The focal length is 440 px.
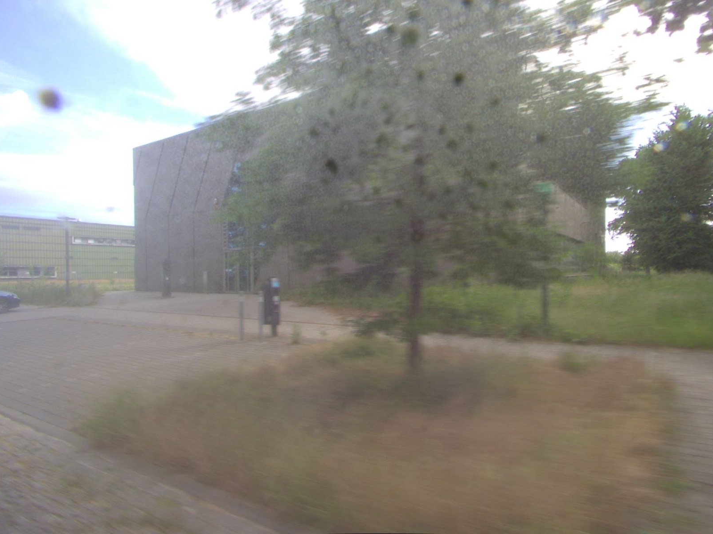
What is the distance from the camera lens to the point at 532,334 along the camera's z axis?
9085 millimetres

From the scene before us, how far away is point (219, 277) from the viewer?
1061 inches

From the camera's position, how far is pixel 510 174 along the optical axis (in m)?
3.91

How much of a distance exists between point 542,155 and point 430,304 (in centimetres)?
270

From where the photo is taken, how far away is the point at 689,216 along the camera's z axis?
3784 cm

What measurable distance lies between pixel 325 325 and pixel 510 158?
8.92m

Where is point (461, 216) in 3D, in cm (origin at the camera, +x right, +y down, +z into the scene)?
(96, -44, 395)

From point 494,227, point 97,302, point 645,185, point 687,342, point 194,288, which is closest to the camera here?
point 645,185

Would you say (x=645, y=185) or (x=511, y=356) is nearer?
(x=645, y=185)

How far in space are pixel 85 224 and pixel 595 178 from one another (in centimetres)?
9144

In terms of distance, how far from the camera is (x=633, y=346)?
788 centimetres

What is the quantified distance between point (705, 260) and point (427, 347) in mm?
43705

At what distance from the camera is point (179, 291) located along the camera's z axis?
29.2 meters

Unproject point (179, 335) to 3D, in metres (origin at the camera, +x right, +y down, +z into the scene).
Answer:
(-4.44, 1.67, 11.25)

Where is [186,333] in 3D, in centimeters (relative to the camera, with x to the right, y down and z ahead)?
(-436, 167, 1149)

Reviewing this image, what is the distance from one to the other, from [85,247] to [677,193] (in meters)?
87.8

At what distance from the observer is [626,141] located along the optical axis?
10.8 feet

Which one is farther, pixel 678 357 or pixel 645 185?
pixel 678 357

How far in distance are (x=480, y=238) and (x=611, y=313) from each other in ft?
23.6

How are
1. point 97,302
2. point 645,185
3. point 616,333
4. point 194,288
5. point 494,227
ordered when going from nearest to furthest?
1. point 645,185
2. point 494,227
3. point 616,333
4. point 97,302
5. point 194,288

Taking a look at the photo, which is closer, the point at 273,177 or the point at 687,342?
the point at 273,177

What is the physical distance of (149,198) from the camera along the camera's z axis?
31.5 meters

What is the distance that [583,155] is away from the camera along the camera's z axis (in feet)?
12.0
